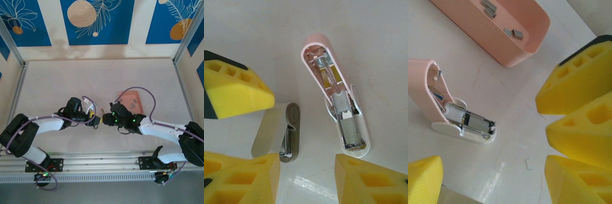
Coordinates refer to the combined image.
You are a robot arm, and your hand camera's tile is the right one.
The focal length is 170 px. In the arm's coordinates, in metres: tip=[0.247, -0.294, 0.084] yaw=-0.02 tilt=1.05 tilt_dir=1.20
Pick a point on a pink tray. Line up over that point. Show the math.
Pink tray: at (495, 40)
Where the gripper would land: (453, 174)
Offset right in the image ≈ 0.026 m
Offset up in the image ≈ 0.150 m
Image right, in the arm's axes = (cos(yaw), sin(yaw)) = (cos(-0.02), sin(-0.02)) = (1.000, -0.020)
Image up, in the arm's axes = (-sin(yaw), cos(yaw)) = (0.020, 1.000)
Move = offset right × image right + offset up × image up = 0.026 × (1.000, -0.020) + 0.150 × (0.020, 1.000) = (0.029, 0.149) m
New position = tip + move = (0.247, -0.294) + (0.029, 0.149) = (0.276, -0.145) m
Distance to move = √(0.029² + 0.149²) = 0.152 m
Lined up before moving (within 0.02 m)? 0.152 ≥ 0.02, so no
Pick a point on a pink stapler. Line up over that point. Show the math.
Pink stapler: at (448, 111)
Where the gripper would land: (453, 174)
Offset right in the image ≈ -0.017 m
Offset up in the image ≈ 0.048 m
Image right, in the arm's axes = (cos(yaw), sin(yaw)) = (cos(-0.02), sin(-0.02)) = (1.000, -0.020)
Image up, in the arm's axes = (-sin(yaw), cos(yaw)) = (0.020, 1.000)
Move = offset right × image right + offset up × image up = -0.017 × (1.000, -0.020) + 0.048 × (0.020, 1.000) = (-0.016, 0.048) m
New position = tip + move = (0.247, -0.294) + (-0.016, 0.048) = (0.231, -0.246) m
Distance to move = √((-0.016)² + 0.048²) = 0.051 m
Lined up before moving (within 0.02 m)? 0.051 ≥ 0.02, so no
